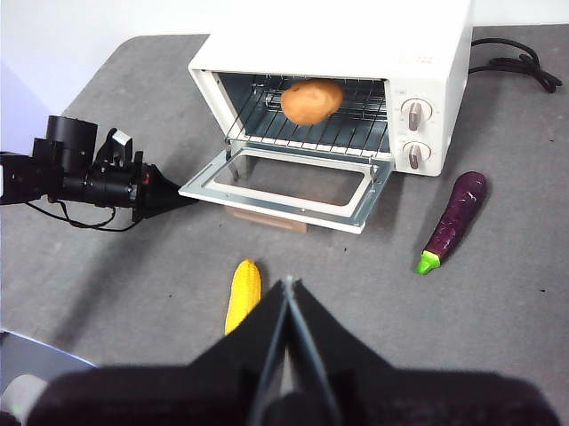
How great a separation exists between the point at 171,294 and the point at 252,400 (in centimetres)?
58.5

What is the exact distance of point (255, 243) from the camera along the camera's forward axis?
630 millimetres

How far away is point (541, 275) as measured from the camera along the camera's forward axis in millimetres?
498

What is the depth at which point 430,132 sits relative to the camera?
1.686 ft

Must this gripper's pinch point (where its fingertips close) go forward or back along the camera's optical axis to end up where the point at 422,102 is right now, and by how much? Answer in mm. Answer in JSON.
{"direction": "forward", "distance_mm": 344}

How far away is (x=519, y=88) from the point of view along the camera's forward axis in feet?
2.20

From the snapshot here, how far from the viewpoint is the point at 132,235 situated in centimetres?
70.3

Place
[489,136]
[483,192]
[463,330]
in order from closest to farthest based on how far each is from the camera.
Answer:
[463,330] → [483,192] → [489,136]

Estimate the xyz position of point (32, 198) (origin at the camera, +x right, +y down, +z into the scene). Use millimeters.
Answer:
(-327, -17, 507)

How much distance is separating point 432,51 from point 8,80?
1.58 metres

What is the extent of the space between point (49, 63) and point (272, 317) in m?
1.55

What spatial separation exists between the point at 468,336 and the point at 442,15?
1.296 ft

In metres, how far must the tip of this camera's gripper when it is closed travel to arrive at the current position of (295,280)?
0.45

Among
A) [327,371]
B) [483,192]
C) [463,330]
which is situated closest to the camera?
[327,371]

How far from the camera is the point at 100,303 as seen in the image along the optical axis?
64.0 centimetres

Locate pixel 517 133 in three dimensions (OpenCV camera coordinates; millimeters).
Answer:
(350, -121, 623)

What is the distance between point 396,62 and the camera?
18.58 inches

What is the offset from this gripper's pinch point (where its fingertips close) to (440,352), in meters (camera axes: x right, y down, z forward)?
(0.177, 0.142, 0.345)

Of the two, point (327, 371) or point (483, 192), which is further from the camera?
point (483, 192)

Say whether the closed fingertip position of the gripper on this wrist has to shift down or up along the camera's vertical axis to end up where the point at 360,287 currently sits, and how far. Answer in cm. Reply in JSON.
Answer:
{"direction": "down", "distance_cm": 7.8}

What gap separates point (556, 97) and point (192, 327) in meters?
0.67

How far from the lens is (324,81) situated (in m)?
0.55

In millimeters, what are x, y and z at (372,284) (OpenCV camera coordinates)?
(109, 100, 546)

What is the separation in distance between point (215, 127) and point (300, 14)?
30.5 centimetres

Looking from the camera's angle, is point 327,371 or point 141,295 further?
point 141,295

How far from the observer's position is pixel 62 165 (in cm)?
54.1
